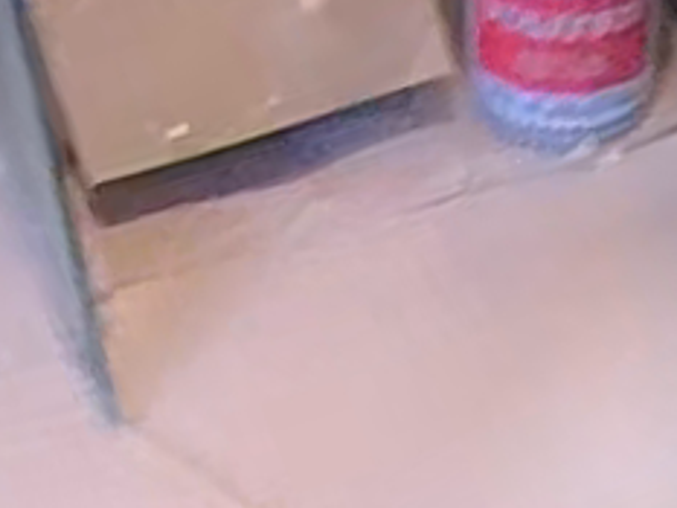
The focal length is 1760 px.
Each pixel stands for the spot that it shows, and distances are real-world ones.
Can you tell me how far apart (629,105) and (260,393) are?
398 mm

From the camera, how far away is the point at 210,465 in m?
1.321

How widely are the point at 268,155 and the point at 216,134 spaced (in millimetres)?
48

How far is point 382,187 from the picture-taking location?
148.1cm

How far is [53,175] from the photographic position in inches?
58.85

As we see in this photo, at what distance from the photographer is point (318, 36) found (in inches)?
56.44

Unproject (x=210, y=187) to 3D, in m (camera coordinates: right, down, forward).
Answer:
(-0.106, -0.056, 1.466)

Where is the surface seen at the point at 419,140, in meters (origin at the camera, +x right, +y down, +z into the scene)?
(0.069, -0.096, 1.490)

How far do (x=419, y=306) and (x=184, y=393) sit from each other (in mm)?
198

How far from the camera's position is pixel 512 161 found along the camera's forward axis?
1.489m

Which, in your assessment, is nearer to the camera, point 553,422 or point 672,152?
point 553,422

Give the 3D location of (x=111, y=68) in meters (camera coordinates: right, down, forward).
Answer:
(-0.184, -0.151, 1.429)

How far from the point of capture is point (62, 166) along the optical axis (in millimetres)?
1485

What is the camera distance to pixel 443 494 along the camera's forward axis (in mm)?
1300

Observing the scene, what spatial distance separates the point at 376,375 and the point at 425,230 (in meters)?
0.154

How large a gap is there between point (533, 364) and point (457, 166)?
0.203 m

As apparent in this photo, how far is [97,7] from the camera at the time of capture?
1.405 m

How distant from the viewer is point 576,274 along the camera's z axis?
142.6 centimetres

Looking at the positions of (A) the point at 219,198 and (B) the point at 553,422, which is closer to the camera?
(B) the point at 553,422

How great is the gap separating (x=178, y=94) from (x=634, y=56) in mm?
377
